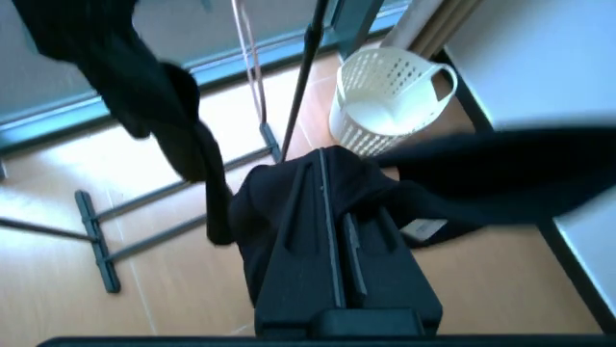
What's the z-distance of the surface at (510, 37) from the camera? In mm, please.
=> I'd estimate 1281 millimetres.
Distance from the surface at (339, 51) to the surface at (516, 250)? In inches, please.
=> They're about 47.6 inches apart.
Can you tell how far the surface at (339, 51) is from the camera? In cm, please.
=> It's about 153.7 centimetres away.
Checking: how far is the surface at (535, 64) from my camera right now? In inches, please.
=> The camera is 48.4 inches from the surface at (535, 64).
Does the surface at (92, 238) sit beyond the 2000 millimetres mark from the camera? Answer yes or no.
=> No
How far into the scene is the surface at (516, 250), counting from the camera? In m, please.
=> About 1.338 metres.
